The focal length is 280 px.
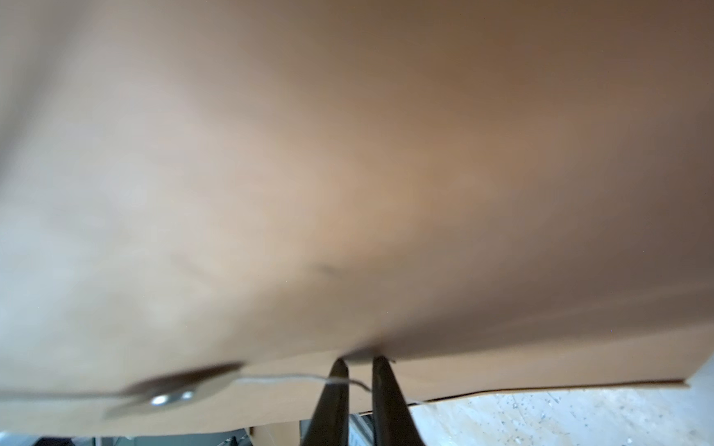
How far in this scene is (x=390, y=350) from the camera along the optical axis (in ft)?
0.301

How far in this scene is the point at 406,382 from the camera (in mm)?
135

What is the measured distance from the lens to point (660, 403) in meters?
0.186

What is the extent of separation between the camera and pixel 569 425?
0.225 meters

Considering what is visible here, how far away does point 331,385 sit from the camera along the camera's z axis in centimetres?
8.0

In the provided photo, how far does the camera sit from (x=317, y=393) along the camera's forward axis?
0.410 feet

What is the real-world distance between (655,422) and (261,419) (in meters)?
0.259

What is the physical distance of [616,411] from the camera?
0.665ft

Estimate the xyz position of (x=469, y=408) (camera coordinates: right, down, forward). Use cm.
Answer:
(12.0, 18.4, 29.8)

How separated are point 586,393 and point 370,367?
0.710 ft

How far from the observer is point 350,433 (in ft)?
1.544

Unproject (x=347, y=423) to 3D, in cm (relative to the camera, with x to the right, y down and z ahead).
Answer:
(-0.3, 5.3, 7.9)

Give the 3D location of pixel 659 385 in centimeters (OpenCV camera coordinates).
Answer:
(20.2, 10.1, 18.5)

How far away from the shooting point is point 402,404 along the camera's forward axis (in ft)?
0.238
